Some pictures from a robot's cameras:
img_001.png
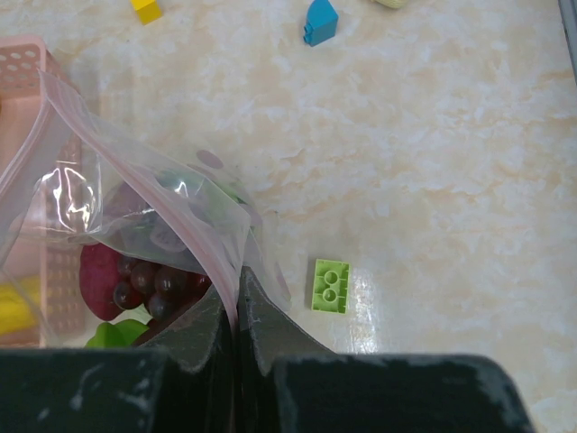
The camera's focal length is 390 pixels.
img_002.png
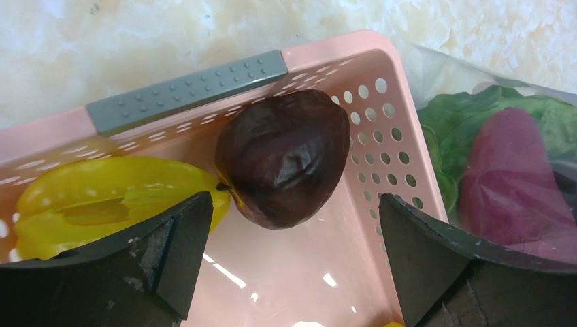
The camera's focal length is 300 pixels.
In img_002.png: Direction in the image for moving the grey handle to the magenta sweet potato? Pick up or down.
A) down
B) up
A
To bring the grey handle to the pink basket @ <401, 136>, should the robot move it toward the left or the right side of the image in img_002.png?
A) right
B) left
A
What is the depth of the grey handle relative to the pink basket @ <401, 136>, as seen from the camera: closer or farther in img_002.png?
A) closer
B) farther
A
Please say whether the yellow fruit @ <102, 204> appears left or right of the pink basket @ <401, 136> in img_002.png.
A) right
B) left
B
